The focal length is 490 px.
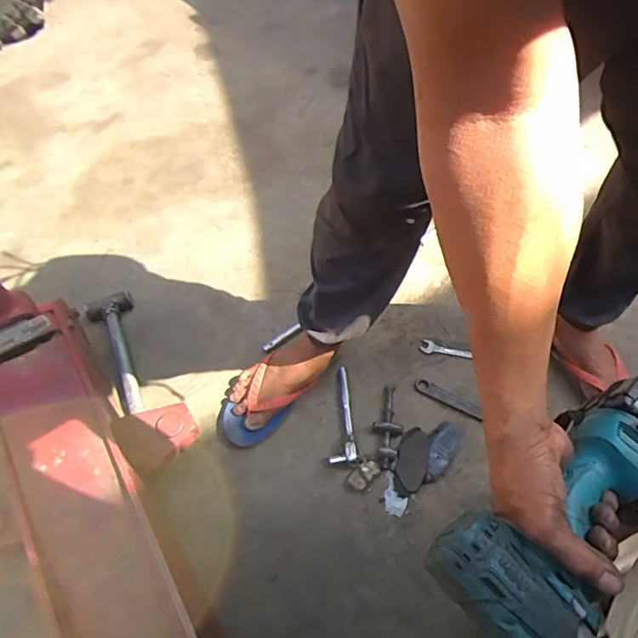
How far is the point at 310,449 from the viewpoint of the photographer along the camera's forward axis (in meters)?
0.852

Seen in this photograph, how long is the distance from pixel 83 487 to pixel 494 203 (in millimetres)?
637

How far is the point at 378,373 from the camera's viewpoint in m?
0.941

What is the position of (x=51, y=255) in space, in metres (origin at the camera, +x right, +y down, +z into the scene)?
(-0.579, -0.137, 1.065)

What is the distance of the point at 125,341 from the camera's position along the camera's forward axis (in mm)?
929

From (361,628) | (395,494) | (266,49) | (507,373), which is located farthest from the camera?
(266,49)

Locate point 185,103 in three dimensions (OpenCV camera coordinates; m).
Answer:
(-0.364, -0.586, 1.337)

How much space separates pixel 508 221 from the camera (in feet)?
0.973

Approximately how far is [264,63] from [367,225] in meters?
1.059

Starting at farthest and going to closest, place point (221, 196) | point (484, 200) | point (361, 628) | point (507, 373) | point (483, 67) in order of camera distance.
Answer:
point (221, 196), point (361, 628), point (507, 373), point (484, 200), point (483, 67)

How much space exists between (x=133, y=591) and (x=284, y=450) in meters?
0.314

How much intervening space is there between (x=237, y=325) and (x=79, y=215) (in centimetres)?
47.4

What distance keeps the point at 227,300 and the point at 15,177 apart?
628mm

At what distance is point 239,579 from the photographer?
0.747 m

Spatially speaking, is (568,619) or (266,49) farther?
(266,49)

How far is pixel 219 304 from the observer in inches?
39.51

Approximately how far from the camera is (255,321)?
988mm

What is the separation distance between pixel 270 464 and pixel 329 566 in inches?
7.28

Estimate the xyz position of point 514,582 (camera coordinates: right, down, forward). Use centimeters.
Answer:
(12.8, 17.2, 32.1)

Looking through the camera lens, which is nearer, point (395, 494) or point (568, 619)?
point (568, 619)

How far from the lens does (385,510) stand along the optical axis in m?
0.796

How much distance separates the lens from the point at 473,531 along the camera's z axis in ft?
1.107

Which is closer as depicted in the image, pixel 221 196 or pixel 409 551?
pixel 409 551
